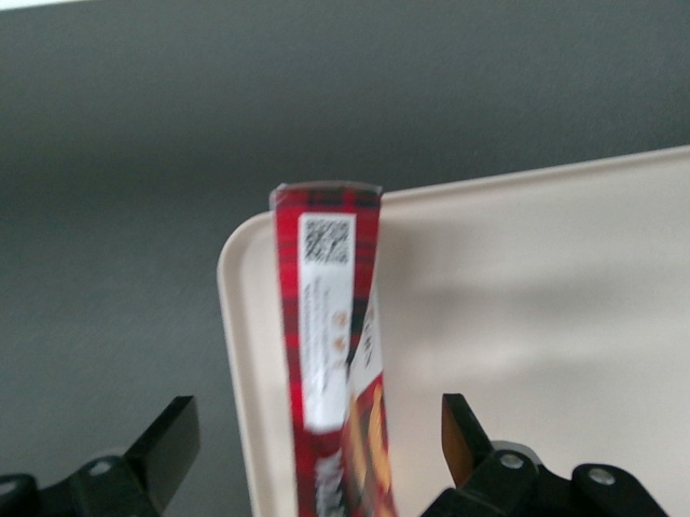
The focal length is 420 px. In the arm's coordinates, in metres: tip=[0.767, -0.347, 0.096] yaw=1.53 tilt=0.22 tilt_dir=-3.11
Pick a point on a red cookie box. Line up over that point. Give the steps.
Red cookie box: at (329, 345)
Where the gripper would land: (317, 397)
Gap right in the picture: about 0.007 m
Gap up in the picture: about 0.023 m
Picture right, in the arm's axes = (cos(yaw), sin(yaw)) = (cos(1.53), sin(1.53)) = (0.041, 0.999)
Picture up, in the arm's axes = (-sin(yaw), cos(yaw)) = (-0.999, 0.041)
Move = gap right * picture right + gap up * picture up = 0.007 * (0.041, 0.999) + 0.023 * (-0.999, 0.041) = (-0.023, 0.008) m
New position = tip + move = (0.767, -0.347) + (-0.023, 0.008) = (0.744, -0.339) m
Distance to move = sqrt((-0.023)^2 + 0.008^2) = 0.024 m
Lined up already (within 0.02 m)? 0.024 >= 0.02, so no
